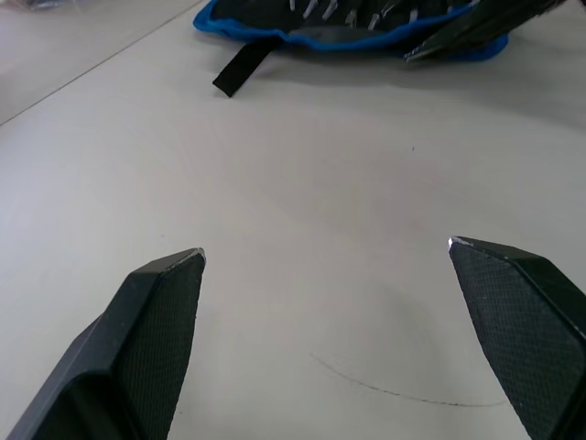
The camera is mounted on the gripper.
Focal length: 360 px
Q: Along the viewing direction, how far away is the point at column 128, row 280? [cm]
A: 7.2 centimetres.
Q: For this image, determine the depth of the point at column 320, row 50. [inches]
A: 9.0 inches.
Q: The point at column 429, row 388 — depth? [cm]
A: 11.2 centimetres.
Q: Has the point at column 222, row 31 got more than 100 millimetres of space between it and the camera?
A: Yes.
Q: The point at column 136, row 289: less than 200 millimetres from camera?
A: Yes.
